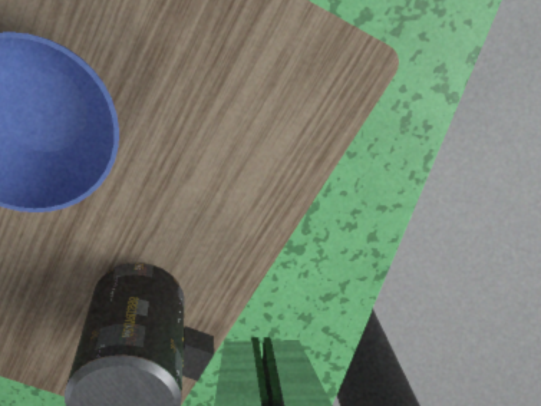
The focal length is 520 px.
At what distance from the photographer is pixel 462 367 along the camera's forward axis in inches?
60.67

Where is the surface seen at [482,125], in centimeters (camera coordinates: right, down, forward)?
(46.7, -17.3, 120.3)

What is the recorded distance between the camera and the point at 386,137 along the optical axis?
38.6 cm

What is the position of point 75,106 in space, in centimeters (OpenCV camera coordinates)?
(-13.3, -6.5, 34.0)

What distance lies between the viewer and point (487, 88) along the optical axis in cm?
116.4

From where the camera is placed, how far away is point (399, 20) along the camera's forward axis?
349 millimetres

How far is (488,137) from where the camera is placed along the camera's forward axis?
121.8 centimetres

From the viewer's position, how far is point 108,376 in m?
0.313

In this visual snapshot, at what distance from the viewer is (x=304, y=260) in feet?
1.398

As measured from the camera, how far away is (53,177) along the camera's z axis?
0.346m

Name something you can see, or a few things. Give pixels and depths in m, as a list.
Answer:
- can (129, 355): 0.314 m
- bowl (22, 122): 0.340 m
- block (195, 353): 0.424 m
